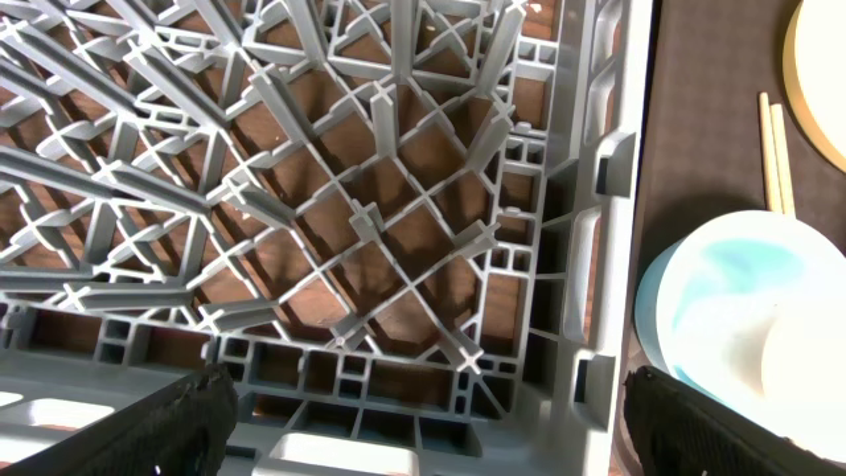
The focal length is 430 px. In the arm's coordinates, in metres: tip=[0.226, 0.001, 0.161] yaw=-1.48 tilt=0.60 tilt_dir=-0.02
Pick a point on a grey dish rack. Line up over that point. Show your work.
Grey dish rack: pixel (395, 251)
Going straight down, the gripper lands at: (404, 332)
Error right in the image ≈ -0.006 m
Error up in the image ≈ 0.049 m
Image right, in the arm's axes = (cos(yaw), sin(yaw)) = (cos(-1.48), sin(-1.48)) = (0.091, -0.996)
Image up, in the arm's axes = (-sin(yaw), cos(yaw)) = (0.996, 0.091)
Move = error right × image right + error up × image up = -0.006 × (0.091, -0.996) + 0.049 × (0.996, 0.091) = (0.048, 0.010) m
New position = tip + move = (0.226, 0.001) + (0.048, 0.010) = (0.274, 0.011) m
Distance to move = √(0.048² + 0.010²) = 0.049 m
Lined up before the move (within 0.02 m)? 0.049 ≥ 0.02, so no
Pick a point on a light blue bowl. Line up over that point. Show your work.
Light blue bowl: pixel (722, 286)
Going straight down, the gripper lands at: (404, 332)
Error right in the image ≈ 0.201 m
Error up in the image ≈ 0.029 m
Image right, in the arm's axes = (cos(yaw), sin(yaw)) = (cos(-1.48), sin(-1.48)) = (0.091, -0.996)
Image up, in the arm's axes = (-sin(yaw), cos(yaw)) = (0.996, 0.091)
Move = error right × image right + error up × image up = 0.201 × (0.091, -0.996) + 0.029 × (0.996, 0.091) = (0.047, -0.198) m
New position = tip + move = (0.226, 0.001) + (0.047, -0.198) = (0.273, -0.197) m
Distance to move = √(0.047² + (-0.198)²) = 0.204 m
Lined up before the move (within 0.02 m)? 0.204 ≥ 0.02, so no
